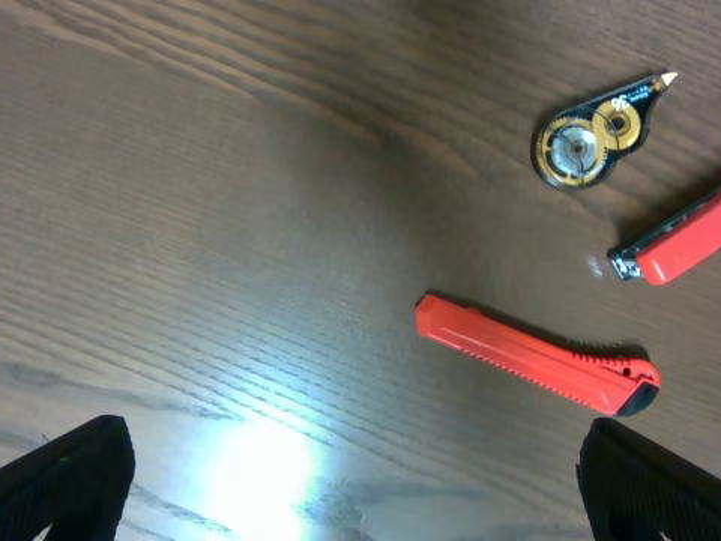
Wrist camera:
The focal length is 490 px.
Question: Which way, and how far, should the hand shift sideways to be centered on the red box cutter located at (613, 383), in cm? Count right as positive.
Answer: 15.2

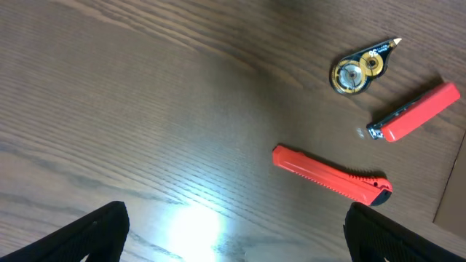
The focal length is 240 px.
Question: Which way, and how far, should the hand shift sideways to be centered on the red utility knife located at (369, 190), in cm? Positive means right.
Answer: 16.1

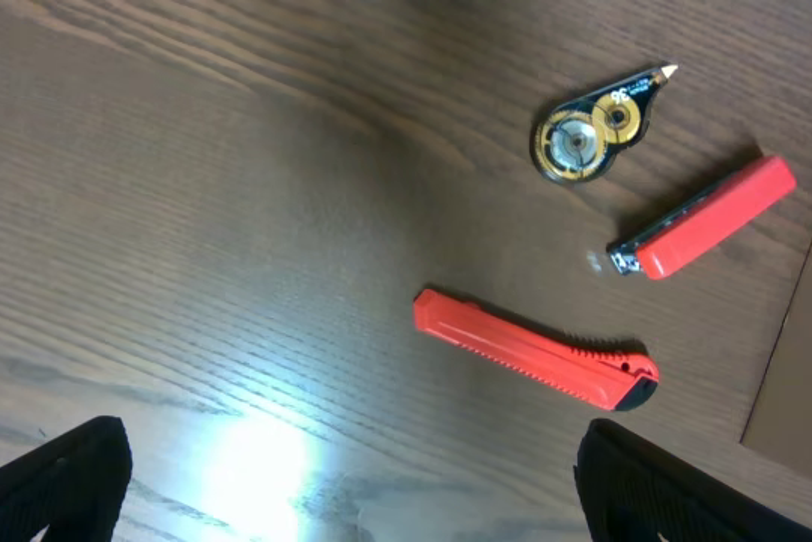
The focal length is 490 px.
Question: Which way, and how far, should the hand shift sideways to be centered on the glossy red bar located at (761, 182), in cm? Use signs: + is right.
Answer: 22.4

